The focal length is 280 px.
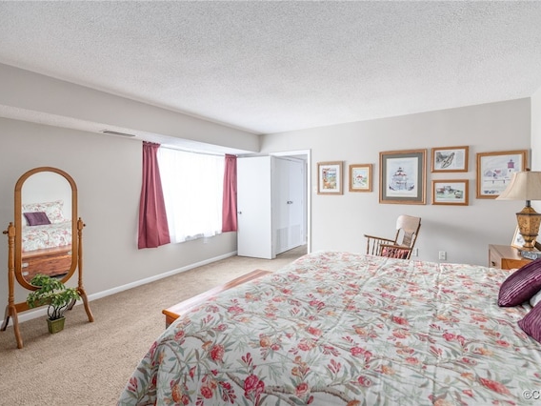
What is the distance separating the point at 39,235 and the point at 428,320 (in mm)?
3504

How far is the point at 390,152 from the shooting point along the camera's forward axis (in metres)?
4.09

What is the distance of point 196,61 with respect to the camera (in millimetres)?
2327

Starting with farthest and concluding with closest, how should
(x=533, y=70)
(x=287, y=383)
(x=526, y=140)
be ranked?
1. (x=526, y=140)
2. (x=533, y=70)
3. (x=287, y=383)

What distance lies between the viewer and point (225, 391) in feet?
3.53

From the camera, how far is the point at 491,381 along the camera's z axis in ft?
2.82

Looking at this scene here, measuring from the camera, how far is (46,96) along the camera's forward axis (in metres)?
2.58

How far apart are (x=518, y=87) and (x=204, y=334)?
385cm

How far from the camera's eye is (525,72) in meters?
2.55

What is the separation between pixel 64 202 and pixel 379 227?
410cm

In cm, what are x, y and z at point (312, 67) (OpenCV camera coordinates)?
(37, -119, 243)

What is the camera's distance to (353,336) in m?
1.14

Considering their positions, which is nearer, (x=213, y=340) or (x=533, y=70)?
(x=213, y=340)

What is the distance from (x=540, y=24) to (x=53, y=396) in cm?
405

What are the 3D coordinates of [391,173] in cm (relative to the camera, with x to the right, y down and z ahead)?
(182, -43, 410)

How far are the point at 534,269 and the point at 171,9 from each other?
97.6 inches

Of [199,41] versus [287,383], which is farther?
[199,41]

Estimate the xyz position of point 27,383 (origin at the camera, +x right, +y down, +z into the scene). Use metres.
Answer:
(-1.71, 1.27, 2.01)

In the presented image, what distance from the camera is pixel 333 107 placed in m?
3.60

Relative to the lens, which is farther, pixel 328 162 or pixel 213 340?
pixel 328 162

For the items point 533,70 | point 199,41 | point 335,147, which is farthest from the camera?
point 335,147

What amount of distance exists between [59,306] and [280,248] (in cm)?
383

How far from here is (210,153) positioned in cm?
523
